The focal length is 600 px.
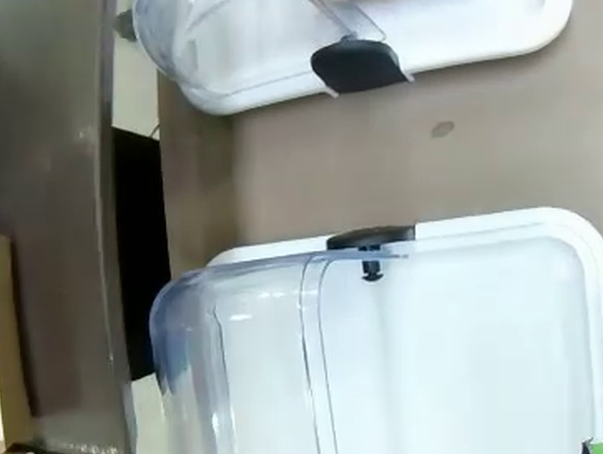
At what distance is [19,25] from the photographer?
335 mm

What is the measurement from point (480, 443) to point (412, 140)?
223 millimetres

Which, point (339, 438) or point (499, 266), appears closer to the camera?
point (499, 266)

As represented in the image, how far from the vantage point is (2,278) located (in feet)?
1.061

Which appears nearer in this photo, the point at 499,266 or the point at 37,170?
the point at 37,170

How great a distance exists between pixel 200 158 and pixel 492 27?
0.824 feet

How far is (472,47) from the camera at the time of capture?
381 mm

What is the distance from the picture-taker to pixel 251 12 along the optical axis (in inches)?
18.57

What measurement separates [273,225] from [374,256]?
111 millimetres

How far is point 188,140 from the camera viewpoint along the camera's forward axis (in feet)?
1.635

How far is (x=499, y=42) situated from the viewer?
37.5 centimetres

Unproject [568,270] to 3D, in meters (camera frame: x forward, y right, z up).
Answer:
(0.368, 0.175, -0.027)

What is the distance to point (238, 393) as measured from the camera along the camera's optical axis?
10.67 inches

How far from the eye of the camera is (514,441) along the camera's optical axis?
0.384 m

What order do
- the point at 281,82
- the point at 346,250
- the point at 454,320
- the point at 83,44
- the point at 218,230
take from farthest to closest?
the point at 218,230
the point at 281,82
the point at 454,320
the point at 346,250
the point at 83,44

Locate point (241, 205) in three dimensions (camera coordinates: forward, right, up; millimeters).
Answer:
(476, -48, 17)

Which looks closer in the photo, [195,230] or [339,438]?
[339,438]

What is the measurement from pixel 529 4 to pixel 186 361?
12.53 inches

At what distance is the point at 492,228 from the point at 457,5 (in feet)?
0.538

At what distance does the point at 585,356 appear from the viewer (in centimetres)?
35.9

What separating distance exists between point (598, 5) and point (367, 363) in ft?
1.017

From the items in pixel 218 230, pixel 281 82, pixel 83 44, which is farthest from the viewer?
pixel 218 230

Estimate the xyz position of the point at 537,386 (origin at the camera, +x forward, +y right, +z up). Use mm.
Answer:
(379, 161, -109)
